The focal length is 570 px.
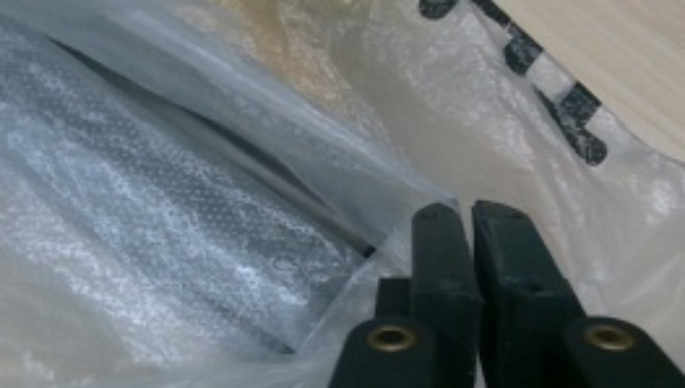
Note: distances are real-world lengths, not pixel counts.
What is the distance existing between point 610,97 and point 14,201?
0.202 m

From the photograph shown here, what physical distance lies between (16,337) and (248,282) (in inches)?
2.61

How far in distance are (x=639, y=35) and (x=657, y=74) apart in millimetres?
18

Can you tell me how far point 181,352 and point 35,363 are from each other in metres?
0.039

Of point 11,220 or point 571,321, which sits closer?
point 571,321

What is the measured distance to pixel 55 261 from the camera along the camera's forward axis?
0.178 metres

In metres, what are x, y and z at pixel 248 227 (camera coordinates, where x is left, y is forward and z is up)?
(0.028, 0.176, -0.010)

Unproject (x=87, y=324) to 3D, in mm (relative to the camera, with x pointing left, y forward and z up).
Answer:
(73, 173, -38)

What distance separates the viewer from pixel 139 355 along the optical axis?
0.554ft

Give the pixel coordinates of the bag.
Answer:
(595, 214)

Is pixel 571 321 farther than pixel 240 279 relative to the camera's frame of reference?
No

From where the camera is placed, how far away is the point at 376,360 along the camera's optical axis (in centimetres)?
6.8

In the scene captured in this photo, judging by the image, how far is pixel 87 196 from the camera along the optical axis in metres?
0.181

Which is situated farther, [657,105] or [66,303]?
[657,105]

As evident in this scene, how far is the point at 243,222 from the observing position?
176mm

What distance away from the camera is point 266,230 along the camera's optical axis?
0.575 ft

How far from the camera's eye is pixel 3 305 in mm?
174

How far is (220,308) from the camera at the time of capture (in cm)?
17.2
